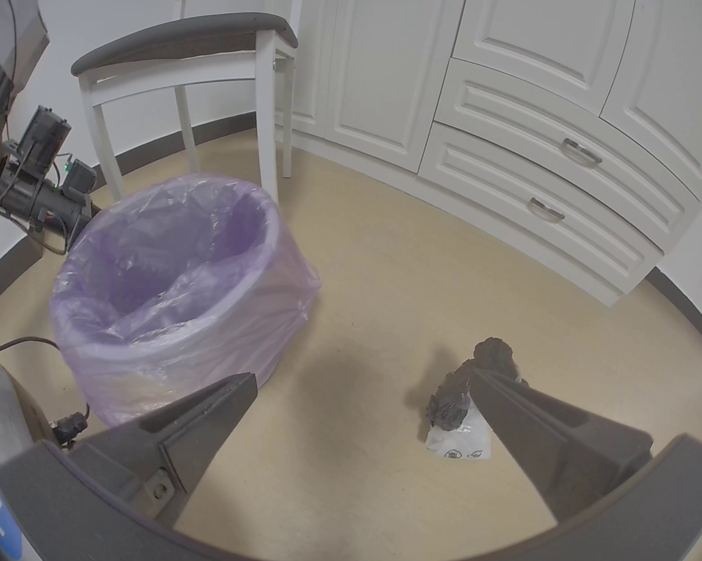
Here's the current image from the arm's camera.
The depth at the surface at (505, 236) is 63.6 cm.
The depth of the surface at (414, 196) exceeds that of the surface at (307, 227) by 17.6 cm.
The distance from the camera to the surface at (304, 448) comes out to 28.1 cm.
The surface at (344, 256) is at a depth of 52.9 cm.
The distance between the lens and the surface at (419, 49) is 42.9 cm.
The surface at (455, 425) sits 24.8 cm from the camera.
